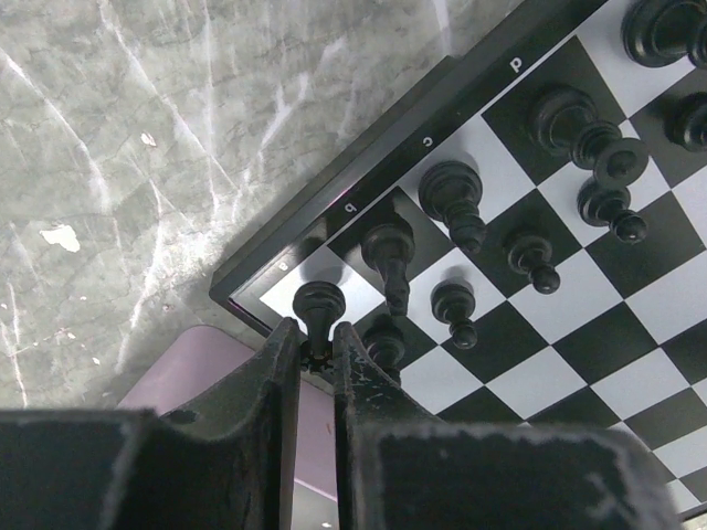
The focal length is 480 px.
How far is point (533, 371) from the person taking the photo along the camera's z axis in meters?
0.20

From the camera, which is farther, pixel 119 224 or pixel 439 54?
pixel 119 224

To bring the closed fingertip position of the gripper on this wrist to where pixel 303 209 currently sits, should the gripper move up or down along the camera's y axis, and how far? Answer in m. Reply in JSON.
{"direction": "up", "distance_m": 0.037}

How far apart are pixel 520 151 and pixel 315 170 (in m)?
0.07

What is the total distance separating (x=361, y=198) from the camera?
15.3 centimetres

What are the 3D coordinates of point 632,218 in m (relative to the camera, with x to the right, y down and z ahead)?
(0.081, -0.014, 0.140)

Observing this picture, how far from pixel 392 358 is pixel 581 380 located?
8.5 centimetres

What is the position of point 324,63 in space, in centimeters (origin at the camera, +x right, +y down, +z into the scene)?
(-0.9, -6.2, 14.6)

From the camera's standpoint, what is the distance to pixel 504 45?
5.17 inches

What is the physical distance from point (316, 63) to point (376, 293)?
8.0 centimetres

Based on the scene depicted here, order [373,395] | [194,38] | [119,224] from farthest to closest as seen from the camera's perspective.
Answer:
[119,224] > [194,38] > [373,395]

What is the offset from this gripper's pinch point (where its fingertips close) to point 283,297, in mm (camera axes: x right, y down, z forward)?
(-15, -7, 24)

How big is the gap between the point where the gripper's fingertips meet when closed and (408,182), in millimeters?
52

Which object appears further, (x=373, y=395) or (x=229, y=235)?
(x=229, y=235)

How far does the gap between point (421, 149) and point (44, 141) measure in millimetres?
123

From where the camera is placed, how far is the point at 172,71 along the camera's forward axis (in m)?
0.14

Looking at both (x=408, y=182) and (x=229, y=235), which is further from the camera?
(x=229, y=235)

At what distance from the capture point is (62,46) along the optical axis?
0.14 m

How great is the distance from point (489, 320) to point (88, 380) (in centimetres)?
17.8

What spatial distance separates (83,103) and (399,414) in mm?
140

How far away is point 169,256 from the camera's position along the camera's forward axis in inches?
7.08

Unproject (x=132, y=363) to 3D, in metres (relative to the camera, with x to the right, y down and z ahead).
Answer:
(-0.098, 0.044, 0.208)

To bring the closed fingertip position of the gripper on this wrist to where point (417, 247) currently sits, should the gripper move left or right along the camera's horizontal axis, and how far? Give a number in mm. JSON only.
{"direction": "right", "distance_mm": 32}

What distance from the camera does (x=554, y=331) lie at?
7.38 inches

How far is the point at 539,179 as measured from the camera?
6.01 inches

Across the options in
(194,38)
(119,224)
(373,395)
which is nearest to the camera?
(373,395)

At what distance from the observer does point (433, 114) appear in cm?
14.0
